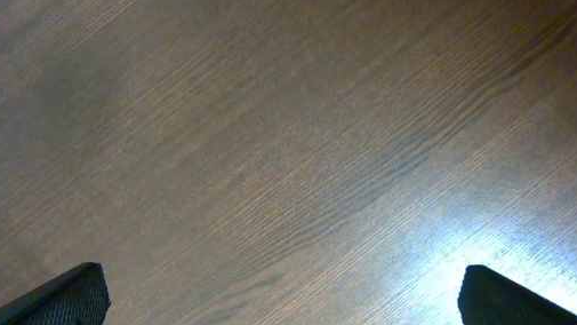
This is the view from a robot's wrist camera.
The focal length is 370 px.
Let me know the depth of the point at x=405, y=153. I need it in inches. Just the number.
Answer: 13.0
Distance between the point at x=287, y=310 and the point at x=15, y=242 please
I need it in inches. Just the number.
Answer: 9.6
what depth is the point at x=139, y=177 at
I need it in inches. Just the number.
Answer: 12.7
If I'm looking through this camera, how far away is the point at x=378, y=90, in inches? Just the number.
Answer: 13.0
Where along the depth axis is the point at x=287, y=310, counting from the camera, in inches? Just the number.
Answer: 12.8
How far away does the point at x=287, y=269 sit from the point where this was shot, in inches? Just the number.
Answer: 12.8
